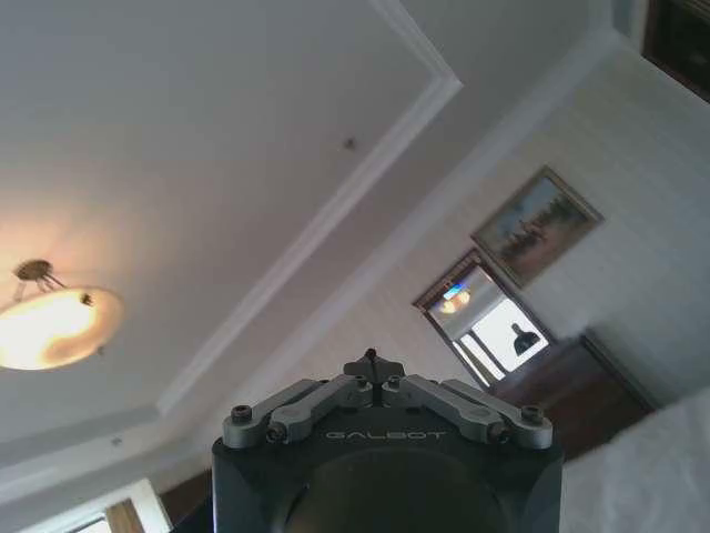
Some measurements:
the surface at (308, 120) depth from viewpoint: 234.0 cm
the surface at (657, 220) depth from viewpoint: 294.7 cm
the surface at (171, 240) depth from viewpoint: 239.4 cm
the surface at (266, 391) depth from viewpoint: 459.6 cm
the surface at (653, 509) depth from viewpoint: 88.1 cm
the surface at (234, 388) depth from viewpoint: 459.3 cm
